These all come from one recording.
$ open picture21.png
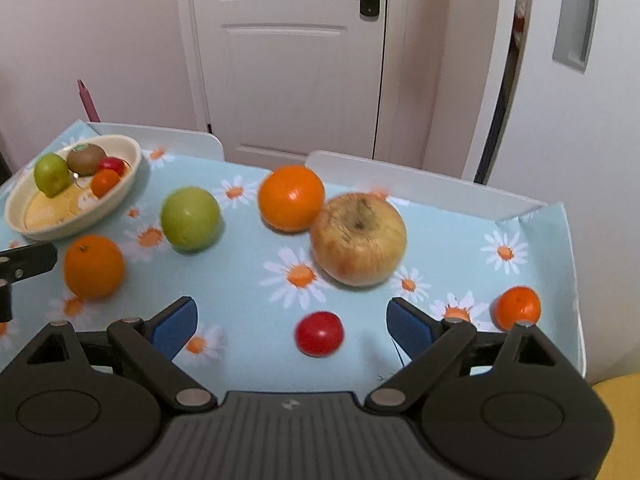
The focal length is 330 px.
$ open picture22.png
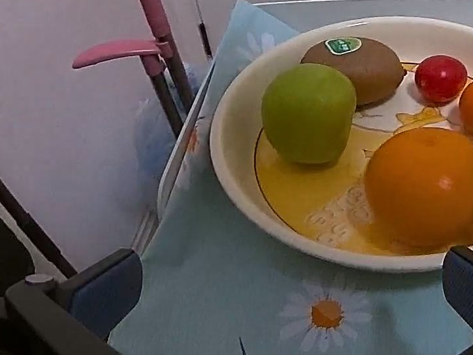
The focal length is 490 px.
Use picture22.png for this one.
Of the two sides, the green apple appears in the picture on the right.
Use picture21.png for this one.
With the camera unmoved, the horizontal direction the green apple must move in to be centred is right.
